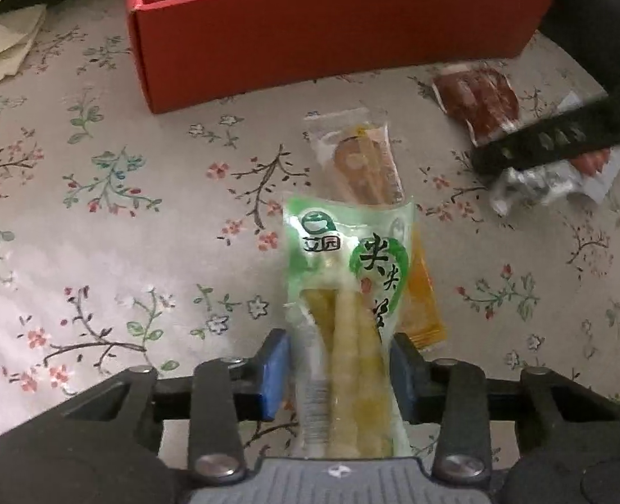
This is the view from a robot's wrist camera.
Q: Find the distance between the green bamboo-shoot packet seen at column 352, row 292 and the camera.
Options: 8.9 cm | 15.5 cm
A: 15.5 cm
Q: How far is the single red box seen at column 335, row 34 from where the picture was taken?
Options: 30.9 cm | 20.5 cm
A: 20.5 cm
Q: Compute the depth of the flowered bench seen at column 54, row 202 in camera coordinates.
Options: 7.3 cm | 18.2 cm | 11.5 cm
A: 18.2 cm
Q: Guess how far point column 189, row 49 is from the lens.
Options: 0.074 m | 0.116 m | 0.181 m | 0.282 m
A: 0.181 m
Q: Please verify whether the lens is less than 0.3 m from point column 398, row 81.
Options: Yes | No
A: Yes
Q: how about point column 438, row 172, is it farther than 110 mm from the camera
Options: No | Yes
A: Yes
